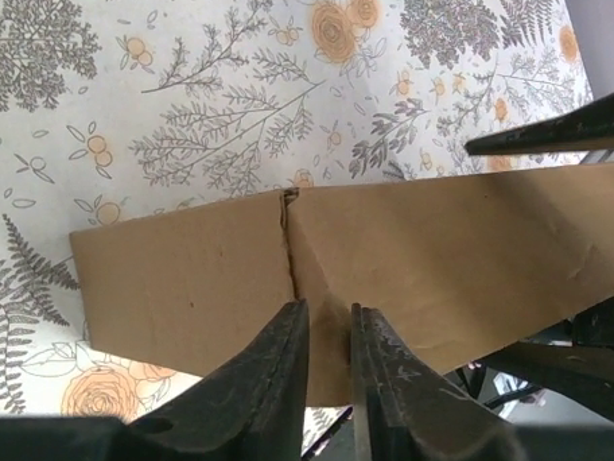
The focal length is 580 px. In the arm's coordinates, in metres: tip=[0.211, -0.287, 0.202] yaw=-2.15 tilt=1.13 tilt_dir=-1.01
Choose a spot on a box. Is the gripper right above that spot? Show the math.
Box: pixel (486, 254)
Going straight down, the gripper lands at: (206, 315)
Gap right in the picture ≈ 0.064 m
Gap up in the picture ≈ 0.021 m
Picture right, in the arm's axes = (cos(yaw), sin(yaw)) = (cos(-2.15), sin(-2.15)) = (-0.547, -0.837)
Picture up, in the arm's axes = (-sin(yaw), cos(yaw)) = (0.837, -0.547)
Move = gap right × picture right + gap up × picture up = 0.064 × (-0.547, -0.837) + 0.021 × (0.837, -0.547) = (-0.017, -0.065) m
New position = tip + move = (0.211, -0.287) + (-0.017, -0.065) = (0.194, -0.352) m
Length of the move = √((-0.017)² + (-0.065)²) = 0.067 m
Lined up (within 0.02 m)? 0.067 ≥ 0.02, so no
